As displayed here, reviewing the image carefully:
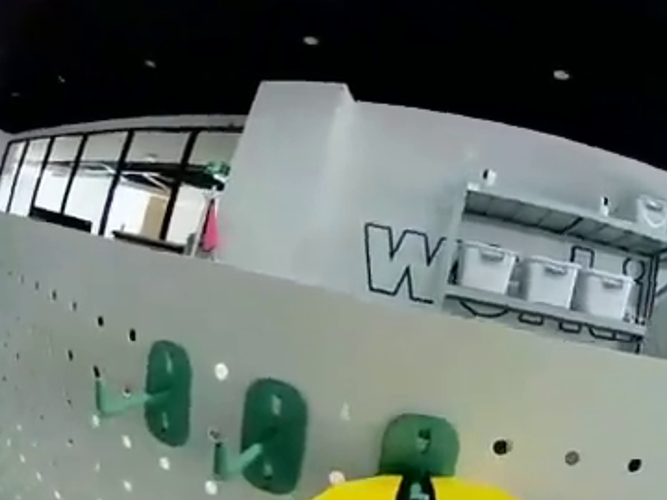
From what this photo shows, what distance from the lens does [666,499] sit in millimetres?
81

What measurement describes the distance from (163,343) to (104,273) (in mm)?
53

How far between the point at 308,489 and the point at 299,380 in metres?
0.042

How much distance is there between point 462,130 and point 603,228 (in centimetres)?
123.5

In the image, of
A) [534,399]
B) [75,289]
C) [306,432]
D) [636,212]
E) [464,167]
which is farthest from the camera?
[464,167]

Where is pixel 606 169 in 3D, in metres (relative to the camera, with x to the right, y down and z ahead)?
(1.972, -0.661, 2.351)

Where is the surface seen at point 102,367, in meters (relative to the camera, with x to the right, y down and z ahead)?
(-0.114, 0.052, 0.160)

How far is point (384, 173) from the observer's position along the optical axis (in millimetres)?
2763

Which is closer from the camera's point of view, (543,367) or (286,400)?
(543,367)

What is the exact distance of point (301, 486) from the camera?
4.86 inches

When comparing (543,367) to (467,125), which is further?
(467,125)

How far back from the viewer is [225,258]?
275.1 centimetres

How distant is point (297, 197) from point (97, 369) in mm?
2574

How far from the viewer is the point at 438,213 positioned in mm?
2615

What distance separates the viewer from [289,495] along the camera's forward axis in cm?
12.4

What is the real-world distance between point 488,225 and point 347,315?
2594 mm

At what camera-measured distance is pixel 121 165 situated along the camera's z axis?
423.4 centimetres

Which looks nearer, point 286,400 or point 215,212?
point 286,400

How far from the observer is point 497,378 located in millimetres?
110

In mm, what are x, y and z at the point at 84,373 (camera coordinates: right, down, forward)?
(-131, 57, 165)

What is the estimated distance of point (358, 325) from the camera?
0.126m

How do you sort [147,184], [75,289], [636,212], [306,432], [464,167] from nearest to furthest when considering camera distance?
[306,432]
[75,289]
[636,212]
[464,167]
[147,184]

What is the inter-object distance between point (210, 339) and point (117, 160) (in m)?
5.047
